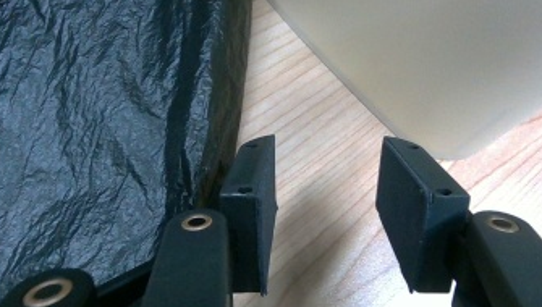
(1) How much extra distance from the camera does the surface at x=149, y=96 have compared with the bin wall seen at x=455, y=42? [millimetres]
Solution: It's 34 mm deeper.
(2) Compute the depth of the bag seen at x=75, y=107 in camera coordinates. [millimetres]
Solution: Somewhere near 130 mm.
(3) Am I right that the surface at x=225, y=235 is closer to the camera than the surface at x=136, y=128, or not? Answer yes or no.
Solution: yes
(4) What is the distance between the bag seen at x=75, y=107 and the bin wall seen at x=455, y=42, measured point to point? [millimetres]
Solution: Roughly 129 mm in a straight line.
(5) The surface at x=141, y=196 to the surface at x=136, y=128, how far? [millimetres]
Solution: Roughly 25 mm in a straight line.
(6) What's the camera's distance to the surface at x=264, y=68? [millimetres]
Solution: I'd estimate 148 mm.
